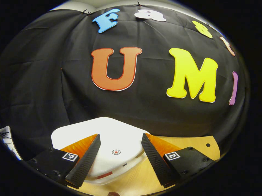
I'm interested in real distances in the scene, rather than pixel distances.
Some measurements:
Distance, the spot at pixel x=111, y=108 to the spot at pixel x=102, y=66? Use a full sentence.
The direct distance between the spot at pixel x=111, y=108 and the spot at pixel x=102, y=66 works out to 28.9 cm.
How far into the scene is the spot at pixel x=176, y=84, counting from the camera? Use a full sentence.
By my estimate, the spot at pixel x=176, y=84 is 39.4 cm from the camera.
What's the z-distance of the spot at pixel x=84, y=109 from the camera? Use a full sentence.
The spot at pixel x=84, y=109 appears at a camera distance of 55.1 cm.
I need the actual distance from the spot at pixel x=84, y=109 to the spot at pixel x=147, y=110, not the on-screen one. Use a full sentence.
The spot at pixel x=84, y=109 and the spot at pixel x=147, y=110 are 42.5 cm apart.
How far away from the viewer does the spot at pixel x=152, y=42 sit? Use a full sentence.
The estimated depth of the spot at pixel x=152, y=42 from the camera is 37.7 cm.
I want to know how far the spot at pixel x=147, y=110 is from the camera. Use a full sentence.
Seen from the camera, the spot at pixel x=147, y=110 lies at a depth of 46.6 cm.
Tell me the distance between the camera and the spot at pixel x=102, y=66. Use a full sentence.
The z-distance from the camera to the spot at pixel x=102, y=66 is 45.2 cm.
